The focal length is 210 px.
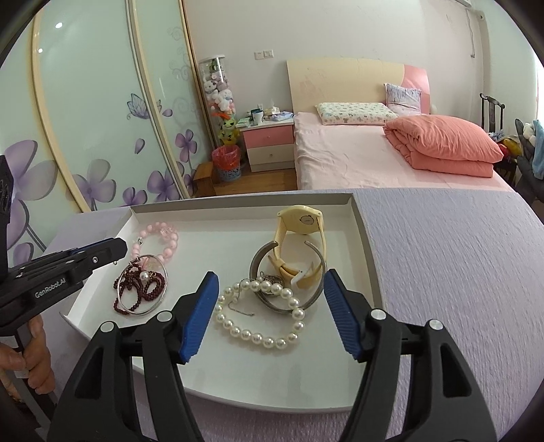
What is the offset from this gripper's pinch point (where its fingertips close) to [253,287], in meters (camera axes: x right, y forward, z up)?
(-0.016, 0.038, -0.018)

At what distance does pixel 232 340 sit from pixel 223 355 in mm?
16

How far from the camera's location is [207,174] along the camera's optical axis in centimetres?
162.1

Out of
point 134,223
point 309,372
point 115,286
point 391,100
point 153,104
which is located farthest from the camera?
point 391,100

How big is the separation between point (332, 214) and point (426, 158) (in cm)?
97.0

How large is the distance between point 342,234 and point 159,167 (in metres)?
1.396

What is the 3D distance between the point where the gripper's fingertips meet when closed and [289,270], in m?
0.044

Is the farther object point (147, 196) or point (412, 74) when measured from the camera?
point (412, 74)

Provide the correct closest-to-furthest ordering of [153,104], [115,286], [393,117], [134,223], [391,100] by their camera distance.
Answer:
[115,286]
[134,223]
[153,104]
[393,117]
[391,100]

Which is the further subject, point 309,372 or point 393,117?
point 393,117

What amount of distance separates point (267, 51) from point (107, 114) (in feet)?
4.959

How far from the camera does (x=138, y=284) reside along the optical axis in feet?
0.655

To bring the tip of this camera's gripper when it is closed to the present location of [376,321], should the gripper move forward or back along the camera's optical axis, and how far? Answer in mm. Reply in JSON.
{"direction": "back", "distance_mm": 63}

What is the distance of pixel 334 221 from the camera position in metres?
0.232

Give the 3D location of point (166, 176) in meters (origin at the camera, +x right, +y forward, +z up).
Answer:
(-0.754, 1.353, 0.321)

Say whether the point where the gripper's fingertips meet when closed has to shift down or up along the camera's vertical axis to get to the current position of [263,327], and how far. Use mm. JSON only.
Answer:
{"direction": "down", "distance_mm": 50}

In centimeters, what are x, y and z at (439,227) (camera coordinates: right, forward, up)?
(21.3, 20.2, -0.8)

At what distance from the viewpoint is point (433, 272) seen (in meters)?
0.161

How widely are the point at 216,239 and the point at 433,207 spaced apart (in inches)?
11.68

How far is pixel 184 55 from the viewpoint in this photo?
136.4 cm

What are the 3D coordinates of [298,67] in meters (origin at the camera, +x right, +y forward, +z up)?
(0.247, 1.529, 1.404)

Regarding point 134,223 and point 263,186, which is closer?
point 134,223

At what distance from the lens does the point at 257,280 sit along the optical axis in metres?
0.175

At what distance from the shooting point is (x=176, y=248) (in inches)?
9.51

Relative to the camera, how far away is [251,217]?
25.7 centimetres

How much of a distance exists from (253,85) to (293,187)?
110.1 centimetres

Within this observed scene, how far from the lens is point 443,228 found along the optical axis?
19.8cm
